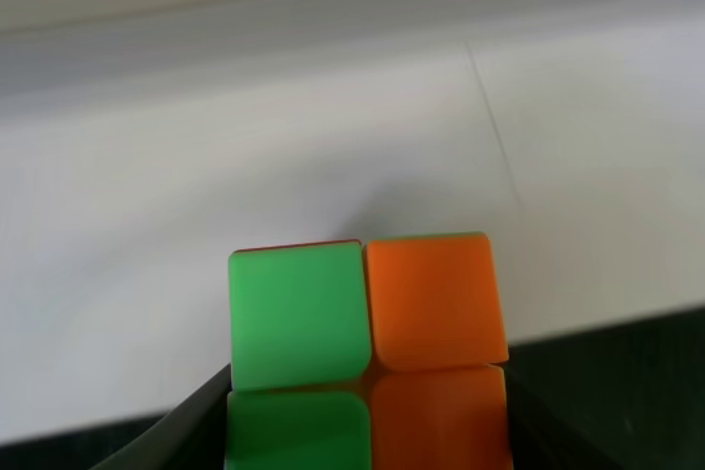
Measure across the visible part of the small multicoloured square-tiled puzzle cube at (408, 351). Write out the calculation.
True size ≈ 5.1 cm
Edge pixels: (233, 351), (505, 351)
Apparent size = 505 − 233 = 272 px
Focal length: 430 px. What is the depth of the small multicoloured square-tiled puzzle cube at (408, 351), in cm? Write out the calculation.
Depth = focal length × true size ÷ apparent size = 430 × 5.1 ÷ 272 = 8.1 cm
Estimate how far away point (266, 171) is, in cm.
20.3
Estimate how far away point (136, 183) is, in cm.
20.1
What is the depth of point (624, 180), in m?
0.201
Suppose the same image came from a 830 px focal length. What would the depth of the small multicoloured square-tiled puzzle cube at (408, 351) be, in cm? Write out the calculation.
Depth = focal length × true size ÷ apparent size = 830 × 5.1 ÷ 272 = 15.6 cm
